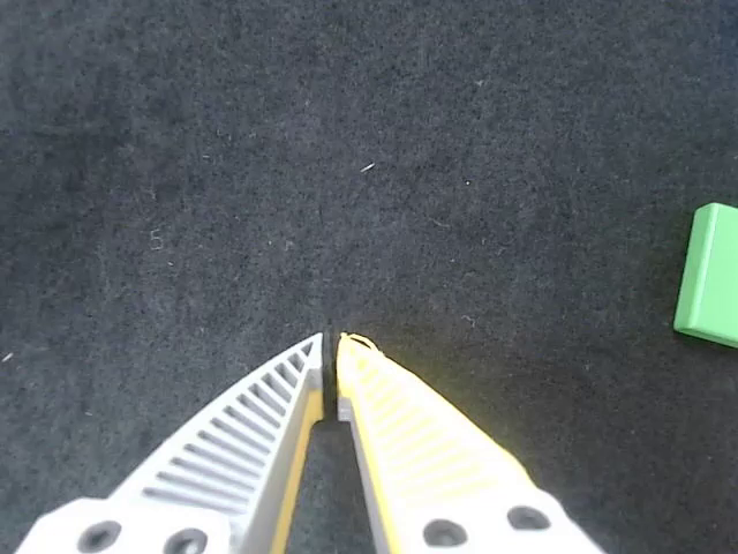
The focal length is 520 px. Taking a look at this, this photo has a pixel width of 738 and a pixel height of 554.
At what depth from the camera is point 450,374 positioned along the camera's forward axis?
0.140 metres

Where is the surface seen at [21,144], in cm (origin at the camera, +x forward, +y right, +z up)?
(15.5, -9.9, 3.7)

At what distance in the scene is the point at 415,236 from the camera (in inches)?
5.75

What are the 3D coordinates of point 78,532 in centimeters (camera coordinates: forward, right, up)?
(7.0, -3.7, -3.5)

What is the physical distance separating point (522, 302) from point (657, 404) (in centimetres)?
4.2

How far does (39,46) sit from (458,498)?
6.77 inches

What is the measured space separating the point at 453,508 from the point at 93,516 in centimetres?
5.1

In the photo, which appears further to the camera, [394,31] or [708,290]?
[394,31]

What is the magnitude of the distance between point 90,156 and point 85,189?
0.033ft

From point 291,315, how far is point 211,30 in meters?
0.090

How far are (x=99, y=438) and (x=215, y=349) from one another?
38mm

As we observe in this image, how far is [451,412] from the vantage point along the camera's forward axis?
0.102 metres

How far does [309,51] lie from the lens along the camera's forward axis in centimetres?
15.7

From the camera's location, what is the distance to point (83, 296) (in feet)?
0.483

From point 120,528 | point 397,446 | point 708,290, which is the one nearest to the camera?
point 120,528

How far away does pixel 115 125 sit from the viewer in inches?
6.11

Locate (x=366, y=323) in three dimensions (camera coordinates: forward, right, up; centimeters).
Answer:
(14.3, 0.2, -1.5)

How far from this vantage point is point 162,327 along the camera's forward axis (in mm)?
145

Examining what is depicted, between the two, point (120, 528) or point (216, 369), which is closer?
point (120, 528)

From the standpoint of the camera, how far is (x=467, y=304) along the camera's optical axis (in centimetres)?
14.3

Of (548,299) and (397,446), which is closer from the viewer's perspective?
(397,446)

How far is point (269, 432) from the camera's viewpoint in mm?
97

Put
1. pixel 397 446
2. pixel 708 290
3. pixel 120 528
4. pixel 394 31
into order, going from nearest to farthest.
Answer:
pixel 120 528 < pixel 397 446 < pixel 708 290 < pixel 394 31
